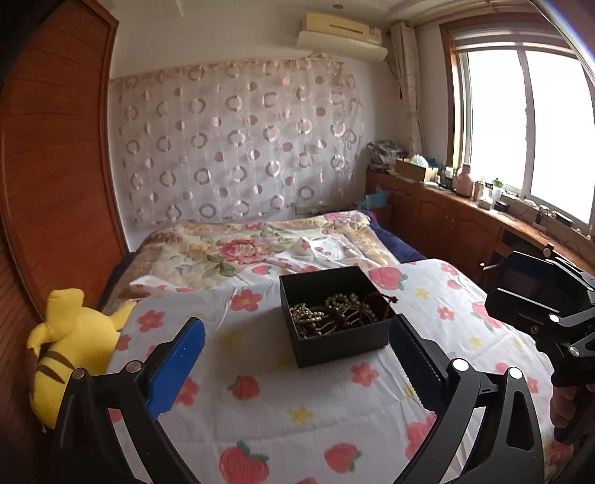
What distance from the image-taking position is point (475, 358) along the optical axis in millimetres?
232

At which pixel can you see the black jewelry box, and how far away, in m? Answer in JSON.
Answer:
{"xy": [336, 317], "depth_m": 0.295}

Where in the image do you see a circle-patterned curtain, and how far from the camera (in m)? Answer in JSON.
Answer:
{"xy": [238, 148], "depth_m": 1.801}

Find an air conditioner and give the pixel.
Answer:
(342, 33)

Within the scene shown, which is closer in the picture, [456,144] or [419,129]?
[456,144]

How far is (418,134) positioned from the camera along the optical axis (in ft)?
5.748

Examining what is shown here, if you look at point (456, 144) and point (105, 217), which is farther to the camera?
point (456, 144)

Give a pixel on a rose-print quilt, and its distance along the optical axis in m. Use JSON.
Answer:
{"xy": [238, 249], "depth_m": 1.116}

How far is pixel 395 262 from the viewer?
100.6cm

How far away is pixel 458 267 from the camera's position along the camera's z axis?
1.277m

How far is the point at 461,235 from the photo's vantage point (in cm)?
122.5

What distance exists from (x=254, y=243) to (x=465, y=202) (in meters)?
1.349

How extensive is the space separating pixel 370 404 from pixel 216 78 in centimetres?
221.2

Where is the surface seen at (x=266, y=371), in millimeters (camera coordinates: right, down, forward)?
(-37, 144, 252)

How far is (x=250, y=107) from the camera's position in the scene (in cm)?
165.5

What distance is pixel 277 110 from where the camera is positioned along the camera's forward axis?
1.725 metres

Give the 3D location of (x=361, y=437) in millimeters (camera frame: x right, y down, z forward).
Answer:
(65, 187, 170)

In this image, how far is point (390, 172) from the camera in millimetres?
1887

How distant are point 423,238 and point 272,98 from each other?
5.642ft

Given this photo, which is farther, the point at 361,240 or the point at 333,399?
the point at 361,240

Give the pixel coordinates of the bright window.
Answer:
(521, 123)

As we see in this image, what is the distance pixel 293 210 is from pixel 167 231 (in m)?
1.280

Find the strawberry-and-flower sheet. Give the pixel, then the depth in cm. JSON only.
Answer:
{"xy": [260, 409], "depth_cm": 20.4}
